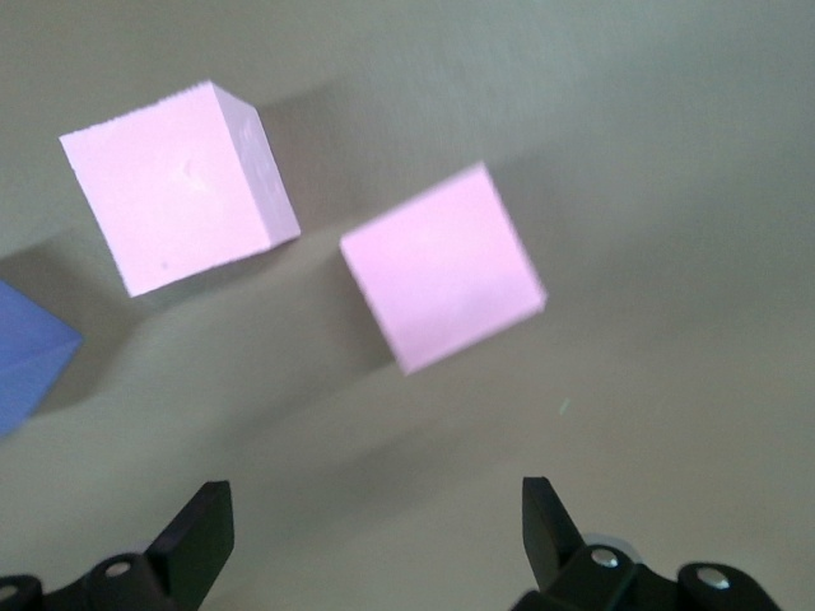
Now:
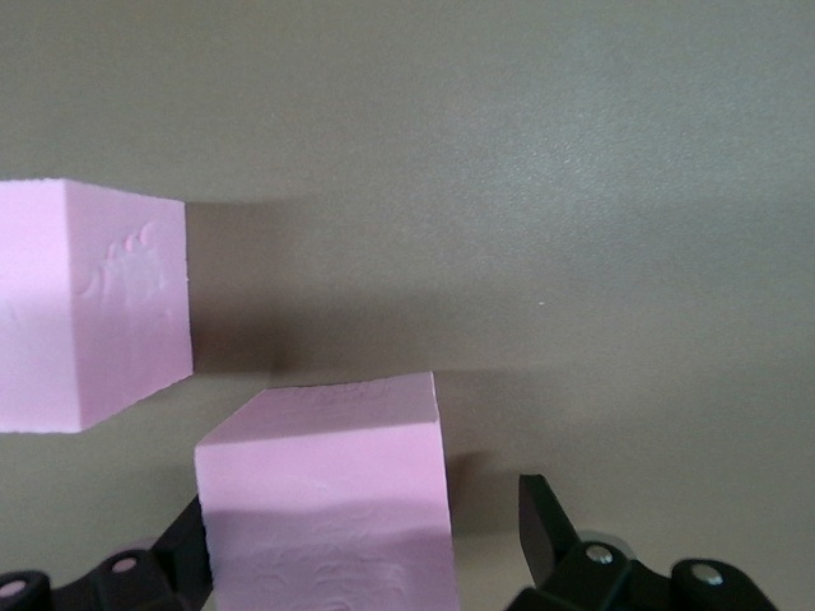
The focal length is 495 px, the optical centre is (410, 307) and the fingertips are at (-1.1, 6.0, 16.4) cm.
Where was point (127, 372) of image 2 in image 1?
[275, 218]
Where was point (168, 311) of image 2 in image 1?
[276, 184]
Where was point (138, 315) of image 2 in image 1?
[265, 182]
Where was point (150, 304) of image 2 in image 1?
[267, 178]
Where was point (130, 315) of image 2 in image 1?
[262, 181]
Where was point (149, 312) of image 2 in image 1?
[269, 183]
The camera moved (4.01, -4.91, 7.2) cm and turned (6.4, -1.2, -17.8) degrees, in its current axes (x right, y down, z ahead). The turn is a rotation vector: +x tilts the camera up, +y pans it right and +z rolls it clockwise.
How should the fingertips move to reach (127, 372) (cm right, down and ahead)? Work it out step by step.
In image 1: (275, 218)
Lens distortion: small
Corrected for the turn = (275, 218) rotated by (-6.4, 1.2, 17.8) degrees = (313, 239)
Shift in x = 313 - 127 = 186 px
Pixels from centre = 313 - 410 = -97 px
Depth = (focal length × move right - pixels from centre × move ahead) / shift = (495 × 4.01 - (-97) × 7.2) / 186 = (1984.95 - (-698.4)) / 186 = 2683.35 / 186 = 14.4 cm
Right of the camera = (x - centre x) × depth / focal length = (127 - 410) × 14.4 / 495 = -8.2 cm
Down from the camera = (y - centre y) × depth / focal length = (372 - 307) × 14.4 / 495 = 1.9 cm
Offset = (right, down, depth) - fingertips = (-8.2, 1.9, 14.4) - (-1.1, 6.0, 16.4) = (-7.1, -4.1, -2.0) cm
Between the fingers? no
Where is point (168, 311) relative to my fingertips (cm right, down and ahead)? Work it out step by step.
In image 1: (276, 184)
Lens distortion: small
Corrected for the turn = (276, 184) rotated by (-6.4, 1.2, 17.8) degrees = (324, 209)
Shift in x = 324 - 168 = 156 px
Pixels from centre = 324 - 410 = -86 px
Depth = (focal length × move right - pixels from centre × move ahead) / shift = (495 × 4.01 - (-86) × 7.2) / 156 = (1984.95 - (-619.2)) / 156 = 2604.15 / 156 = 16.7 cm
Right of the camera = (x - centre x) × depth / focal length = (168 - 410) × 16.7 / 495 = -8.2 cm
Down from the camera = (y - centre y) × depth / focal length = (311 - 307) × 16.7 / 495 = 0.1 cm
Offset = (right, down, depth) - fingertips = (-8.2, 0.1, 16.7) - (-1.1, 6.0, 16.4) = (-7.1, -5.9, 0.3) cm
Between the fingers? no
